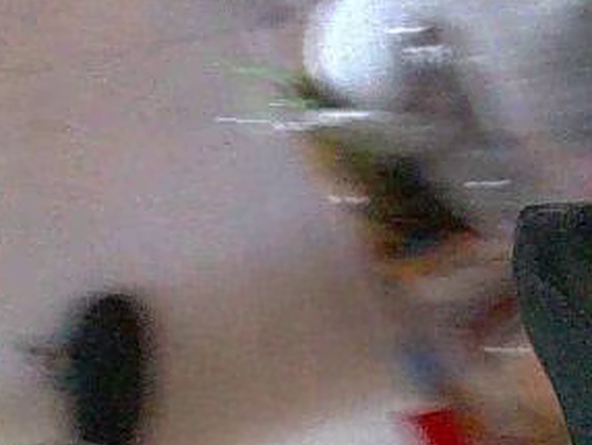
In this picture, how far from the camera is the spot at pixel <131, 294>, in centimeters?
~66.8 cm
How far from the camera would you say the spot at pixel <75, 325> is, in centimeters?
~66.3 cm
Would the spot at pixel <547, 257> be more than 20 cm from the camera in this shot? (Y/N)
N
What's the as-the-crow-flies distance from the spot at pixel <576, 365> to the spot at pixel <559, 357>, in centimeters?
~0.3 cm
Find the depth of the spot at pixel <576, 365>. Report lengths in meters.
~0.096 m
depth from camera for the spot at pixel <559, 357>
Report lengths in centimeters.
~10.0 cm
